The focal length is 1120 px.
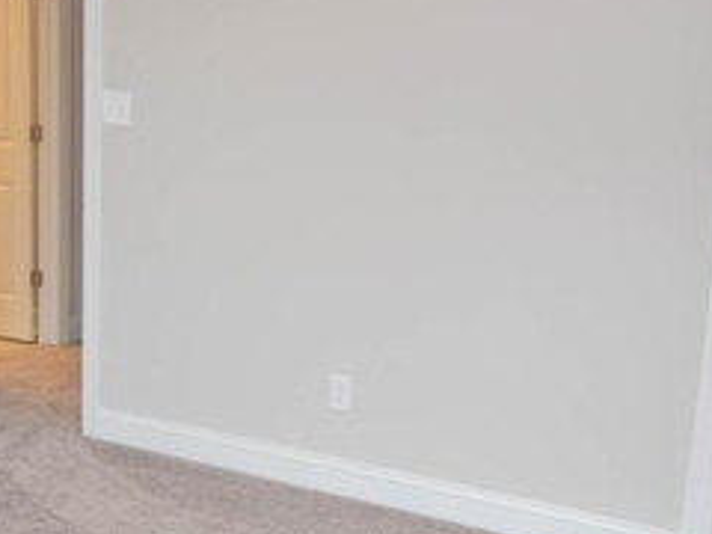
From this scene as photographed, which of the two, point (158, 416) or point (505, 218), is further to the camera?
point (158, 416)

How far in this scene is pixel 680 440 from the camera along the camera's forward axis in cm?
329

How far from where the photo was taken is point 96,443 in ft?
13.4

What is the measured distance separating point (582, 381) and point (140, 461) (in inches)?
61.2

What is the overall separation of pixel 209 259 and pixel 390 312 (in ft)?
2.25

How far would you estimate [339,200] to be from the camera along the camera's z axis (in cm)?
362

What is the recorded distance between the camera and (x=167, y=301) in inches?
156

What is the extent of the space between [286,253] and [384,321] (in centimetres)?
40

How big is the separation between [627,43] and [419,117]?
2.01 ft

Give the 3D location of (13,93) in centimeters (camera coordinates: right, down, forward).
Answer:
(-166, -84, 530)

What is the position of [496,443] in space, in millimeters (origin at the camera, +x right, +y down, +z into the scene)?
(418, 541, 3507)

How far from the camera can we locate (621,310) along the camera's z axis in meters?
3.30

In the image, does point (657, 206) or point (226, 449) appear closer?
point (657, 206)

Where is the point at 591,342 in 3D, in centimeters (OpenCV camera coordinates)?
(66, 22, 335)

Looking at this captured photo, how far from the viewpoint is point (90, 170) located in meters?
4.01

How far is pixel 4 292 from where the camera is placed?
218 inches

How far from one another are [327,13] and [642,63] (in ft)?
3.11

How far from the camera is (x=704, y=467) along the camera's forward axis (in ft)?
10.7

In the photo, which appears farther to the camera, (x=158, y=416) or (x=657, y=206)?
(x=158, y=416)

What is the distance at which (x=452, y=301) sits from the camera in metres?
3.50

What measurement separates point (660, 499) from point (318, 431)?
3.54 feet
